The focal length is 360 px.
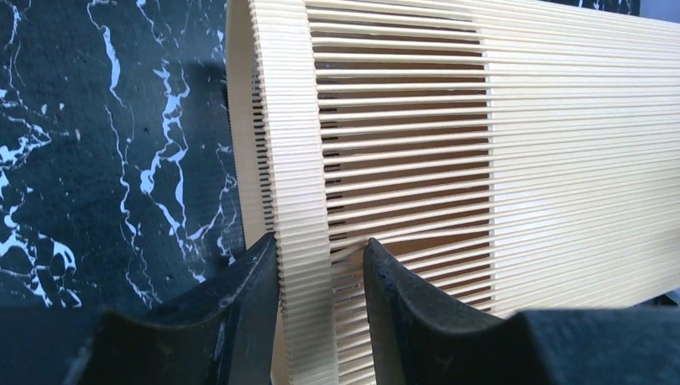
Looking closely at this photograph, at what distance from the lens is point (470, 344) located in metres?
0.044

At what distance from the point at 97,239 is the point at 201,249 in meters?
0.086

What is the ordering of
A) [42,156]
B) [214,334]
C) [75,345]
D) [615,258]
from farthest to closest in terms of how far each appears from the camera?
[42,156] → [615,258] → [214,334] → [75,345]

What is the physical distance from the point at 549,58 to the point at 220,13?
0.897 ft

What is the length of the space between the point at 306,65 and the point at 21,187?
28.5 cm

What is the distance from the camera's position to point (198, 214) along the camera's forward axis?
1.103 feet

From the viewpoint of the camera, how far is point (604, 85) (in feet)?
0.649

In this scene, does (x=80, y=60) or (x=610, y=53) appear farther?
(x=80, y=60)

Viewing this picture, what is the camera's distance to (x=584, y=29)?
7.77 inches

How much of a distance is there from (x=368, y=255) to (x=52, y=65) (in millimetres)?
304

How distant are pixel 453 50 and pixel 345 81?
0.180 feet

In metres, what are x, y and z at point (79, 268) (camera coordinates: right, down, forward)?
(-0.223, 0.065, 0.298)

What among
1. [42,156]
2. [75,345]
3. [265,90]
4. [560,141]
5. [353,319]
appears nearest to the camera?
[75,345]

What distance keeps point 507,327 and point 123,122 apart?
34.0 cm

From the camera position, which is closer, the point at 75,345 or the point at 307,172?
the point at 75,345

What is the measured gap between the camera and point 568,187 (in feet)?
0.620

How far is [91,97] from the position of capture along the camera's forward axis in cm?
29.0

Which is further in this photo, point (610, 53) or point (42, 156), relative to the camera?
point (42, 156)

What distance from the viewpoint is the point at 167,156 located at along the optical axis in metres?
0.319

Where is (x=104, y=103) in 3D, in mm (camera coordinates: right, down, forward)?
(-196, -74, 294)

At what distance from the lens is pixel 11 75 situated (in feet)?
0.873

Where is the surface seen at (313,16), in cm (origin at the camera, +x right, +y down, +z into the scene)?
(-1.0, -6.4, 13.2)

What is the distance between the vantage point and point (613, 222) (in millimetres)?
207
